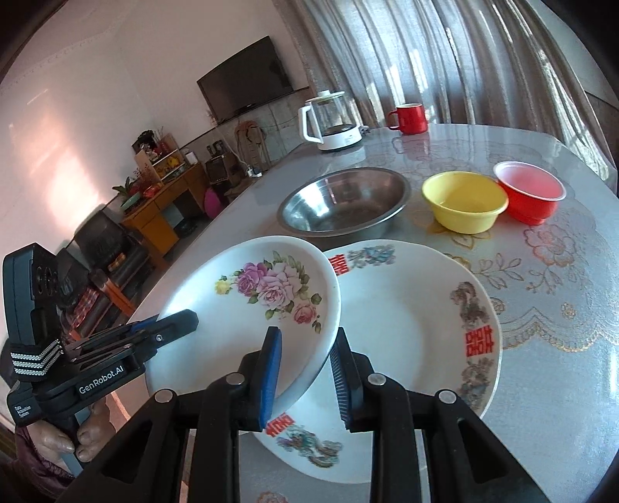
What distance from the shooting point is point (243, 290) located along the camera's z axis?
7.15 inches

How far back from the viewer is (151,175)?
2.34 meters

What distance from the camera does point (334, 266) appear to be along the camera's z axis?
0.751ft

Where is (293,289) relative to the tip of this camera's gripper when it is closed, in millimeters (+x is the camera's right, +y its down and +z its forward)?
(-9, -23, 32)

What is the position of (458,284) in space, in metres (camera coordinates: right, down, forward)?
(0.120, 0.012, 0.157)

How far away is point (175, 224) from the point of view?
2857mm

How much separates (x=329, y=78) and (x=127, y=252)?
2618 millimetres

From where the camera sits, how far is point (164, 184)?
2.40 meters

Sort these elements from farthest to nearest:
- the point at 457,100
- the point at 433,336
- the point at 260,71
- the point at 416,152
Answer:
the point at 260,71, the point at 457,100, the point at 416,152, the point at 433,336

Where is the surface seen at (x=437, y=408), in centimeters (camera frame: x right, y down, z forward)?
(4.4, 4.6, 6.0)

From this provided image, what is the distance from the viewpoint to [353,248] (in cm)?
23.0

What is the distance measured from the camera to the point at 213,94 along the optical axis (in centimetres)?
181.3

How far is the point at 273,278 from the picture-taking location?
6.89 inches

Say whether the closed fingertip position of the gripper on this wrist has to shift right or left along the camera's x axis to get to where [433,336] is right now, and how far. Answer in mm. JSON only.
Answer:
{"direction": "right", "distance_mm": 97}

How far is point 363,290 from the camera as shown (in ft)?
0.71

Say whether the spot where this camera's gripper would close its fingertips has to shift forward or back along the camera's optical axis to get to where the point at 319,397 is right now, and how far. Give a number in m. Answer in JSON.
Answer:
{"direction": "forward", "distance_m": 0.029}

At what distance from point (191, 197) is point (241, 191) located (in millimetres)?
1055

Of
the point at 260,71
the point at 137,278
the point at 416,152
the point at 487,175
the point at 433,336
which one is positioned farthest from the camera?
the point at 137,278

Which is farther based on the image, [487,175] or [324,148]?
[324,148]

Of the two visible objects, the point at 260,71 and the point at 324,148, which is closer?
the point at 324,148

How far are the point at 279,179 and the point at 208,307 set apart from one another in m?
0.49

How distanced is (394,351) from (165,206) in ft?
9.37

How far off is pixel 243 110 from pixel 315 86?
2.683 ft

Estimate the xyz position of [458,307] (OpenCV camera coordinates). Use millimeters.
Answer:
(115, 28, 150)

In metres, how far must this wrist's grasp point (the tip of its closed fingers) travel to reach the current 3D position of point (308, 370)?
0.03

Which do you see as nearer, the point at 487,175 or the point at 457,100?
the point at 487,175

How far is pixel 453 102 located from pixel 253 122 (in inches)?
69.87
